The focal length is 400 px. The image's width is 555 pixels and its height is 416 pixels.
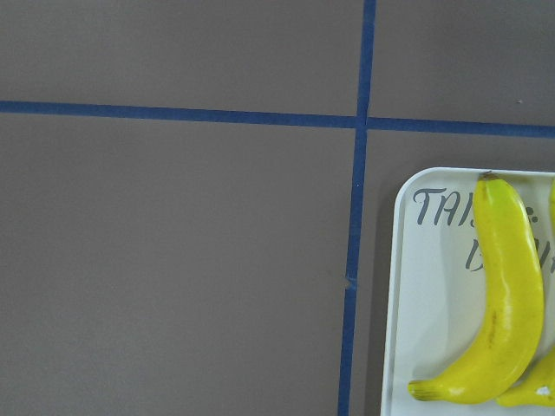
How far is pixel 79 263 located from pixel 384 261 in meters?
0.26

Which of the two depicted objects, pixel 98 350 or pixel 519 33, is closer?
pixel 519 33

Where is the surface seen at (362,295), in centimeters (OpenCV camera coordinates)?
(7.3, 7.4, 34.6)

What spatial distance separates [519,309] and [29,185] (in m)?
0.41

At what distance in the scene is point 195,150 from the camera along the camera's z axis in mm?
340

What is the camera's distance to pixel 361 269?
34.4 cm

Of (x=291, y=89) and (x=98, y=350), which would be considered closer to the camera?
(x=291, y=89)

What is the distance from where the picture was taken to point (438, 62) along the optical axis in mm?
329

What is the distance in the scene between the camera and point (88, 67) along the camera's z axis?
0.34 m

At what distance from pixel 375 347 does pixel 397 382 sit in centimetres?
3.6

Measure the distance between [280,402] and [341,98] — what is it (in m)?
0.27

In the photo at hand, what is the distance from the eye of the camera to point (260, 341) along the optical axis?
1.153 feet

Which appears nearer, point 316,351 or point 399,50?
point 399,50

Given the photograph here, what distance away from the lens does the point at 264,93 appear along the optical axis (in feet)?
1.10

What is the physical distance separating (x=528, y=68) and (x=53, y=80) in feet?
1.29

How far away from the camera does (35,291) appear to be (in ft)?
1.16

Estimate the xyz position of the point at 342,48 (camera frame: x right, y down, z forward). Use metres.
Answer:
(0.053, -0.132, 0.330)

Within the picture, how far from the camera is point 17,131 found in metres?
0.34

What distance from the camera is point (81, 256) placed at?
350 millimetres

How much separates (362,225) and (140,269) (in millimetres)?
195

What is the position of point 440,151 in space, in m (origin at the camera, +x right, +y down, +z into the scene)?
(0.135, -0.049, 0.335)
